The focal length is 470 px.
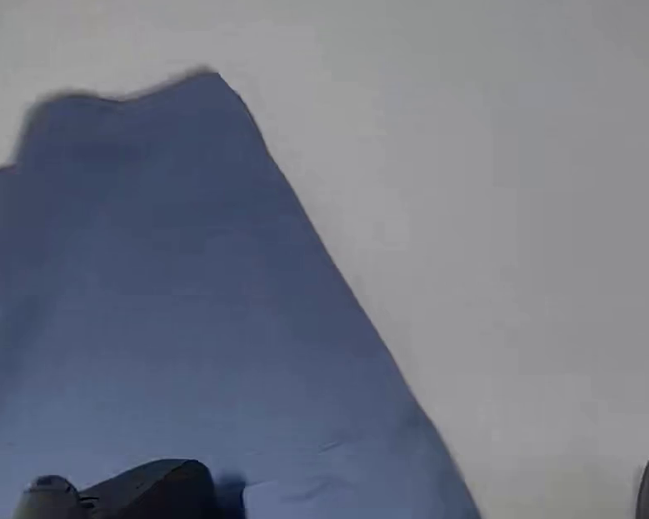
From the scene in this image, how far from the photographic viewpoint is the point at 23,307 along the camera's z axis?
23.0 cm

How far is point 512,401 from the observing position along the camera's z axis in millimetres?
120

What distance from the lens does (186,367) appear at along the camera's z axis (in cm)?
19.5

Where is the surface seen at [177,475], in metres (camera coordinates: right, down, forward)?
(-0.050, 0.069, 0.142)

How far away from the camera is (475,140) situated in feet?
0.586

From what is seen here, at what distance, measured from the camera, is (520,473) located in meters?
0.109

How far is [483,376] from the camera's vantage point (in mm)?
126

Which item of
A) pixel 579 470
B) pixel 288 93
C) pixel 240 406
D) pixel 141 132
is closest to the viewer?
pixel 579 470

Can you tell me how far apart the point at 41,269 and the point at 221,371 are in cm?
13.4

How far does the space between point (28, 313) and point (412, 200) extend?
0.208 metres

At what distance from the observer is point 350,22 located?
0.820 feet

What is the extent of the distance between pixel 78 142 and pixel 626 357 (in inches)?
12.90

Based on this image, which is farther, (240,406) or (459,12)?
(459,12)

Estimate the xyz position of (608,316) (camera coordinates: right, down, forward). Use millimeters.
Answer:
(86, 19, 126)

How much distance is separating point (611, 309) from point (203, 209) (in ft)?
0.640

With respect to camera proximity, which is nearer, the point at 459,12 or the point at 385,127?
the point at 385,127

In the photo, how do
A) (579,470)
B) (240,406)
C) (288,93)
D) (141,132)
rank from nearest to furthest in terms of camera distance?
(579,470) < (240,406) < (288,93) < (141,132)

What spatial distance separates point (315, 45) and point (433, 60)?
2.61 inches

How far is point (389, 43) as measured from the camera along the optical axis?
0.230m

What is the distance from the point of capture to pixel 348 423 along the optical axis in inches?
4.76

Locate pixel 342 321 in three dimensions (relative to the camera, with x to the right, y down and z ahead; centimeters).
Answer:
(0.5, 1.9, 14.1)

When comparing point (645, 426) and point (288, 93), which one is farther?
point (288, 93)

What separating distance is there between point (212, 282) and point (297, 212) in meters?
0.066
